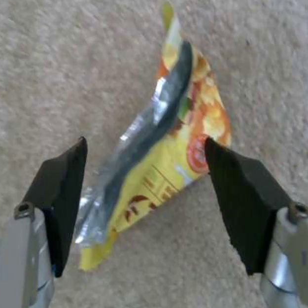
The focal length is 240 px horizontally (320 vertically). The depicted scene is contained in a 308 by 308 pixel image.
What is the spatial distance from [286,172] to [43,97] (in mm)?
155

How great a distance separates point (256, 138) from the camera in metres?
0.14

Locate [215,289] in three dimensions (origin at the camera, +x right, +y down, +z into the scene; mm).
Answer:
(36, 60, 144)

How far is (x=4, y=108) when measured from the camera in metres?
0.16

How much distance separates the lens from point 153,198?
0.474ft

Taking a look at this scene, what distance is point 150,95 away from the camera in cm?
15.0

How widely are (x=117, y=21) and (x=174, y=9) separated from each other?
0.04m

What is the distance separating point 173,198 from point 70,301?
8.5 centimetres

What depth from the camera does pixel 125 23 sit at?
152mm

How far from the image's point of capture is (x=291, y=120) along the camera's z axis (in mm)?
144

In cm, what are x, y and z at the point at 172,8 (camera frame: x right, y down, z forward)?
(1.1, -6.8, 14.9)

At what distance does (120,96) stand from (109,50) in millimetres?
24

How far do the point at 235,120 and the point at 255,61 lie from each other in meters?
0.03

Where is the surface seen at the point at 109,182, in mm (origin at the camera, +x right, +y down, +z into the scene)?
(-26, 13, 140)

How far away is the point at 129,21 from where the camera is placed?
152 millimetres

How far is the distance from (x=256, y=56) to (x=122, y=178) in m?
0.10

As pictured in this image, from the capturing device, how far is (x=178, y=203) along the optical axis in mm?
148

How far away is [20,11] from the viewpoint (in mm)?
157
